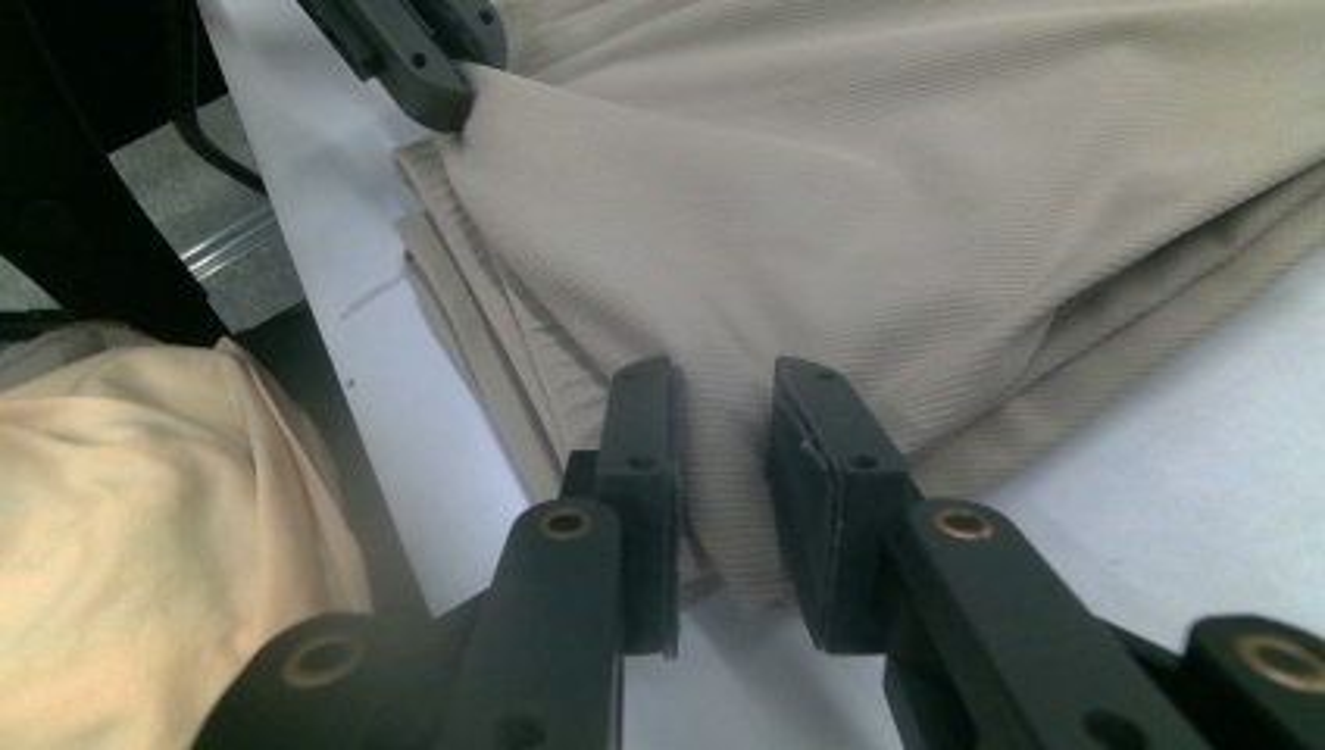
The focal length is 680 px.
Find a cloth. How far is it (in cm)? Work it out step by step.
Location: (954, 198)
Endpoints: (426, 303), (1242, 303)
Span in pixels = 1242 - 426 = 816 px
Actual span ≈ 16.8 cm
Depth = focal length · actual span / span in pixels = 680 · 16.8 / 816 = 14.0 cm
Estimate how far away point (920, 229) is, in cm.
12.7
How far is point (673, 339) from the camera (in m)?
0.11
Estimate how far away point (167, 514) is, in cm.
21.4
